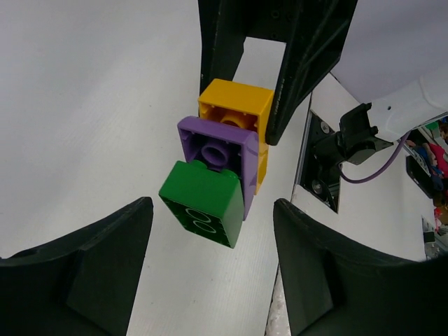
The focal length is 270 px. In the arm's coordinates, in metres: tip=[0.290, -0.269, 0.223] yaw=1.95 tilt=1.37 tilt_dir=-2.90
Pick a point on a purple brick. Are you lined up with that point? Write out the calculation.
Purple brick: pixel (218, 155)
Spot straight below the gripper: (211, 203)
Offset right in the picture ≈ -0.015 m (as if seen from straight overhead; perspective puts the point's pixel right of the landing spot)
Offset up in the picture ≈ 0.010 m
Picture right, in the arm's axes = (cos(yaw), sin(yaw)) = (cos(1.95), sin(1.95)) = (-0.370, 0.929)
Picture up, in the arm's axes = (-sin(yaw), cos(yaw)) = (-0.929, -0.370)
Move = offset right × picture right + offset up × picture up = -0.015 × (-0.370, 0.929) + 0.010 × (-0.929, -0.370) = (-0.004, -0.018) m
Goal = tip + move = (0.290, -0.269) + (-0.004, -0.018) = (0.286, -0.287) m
Distance to move = √((-0.004)² + (-0.018)²) = 0.018 m
Lined up (within 0.02 m)? 0.018 < 0.02, so yes
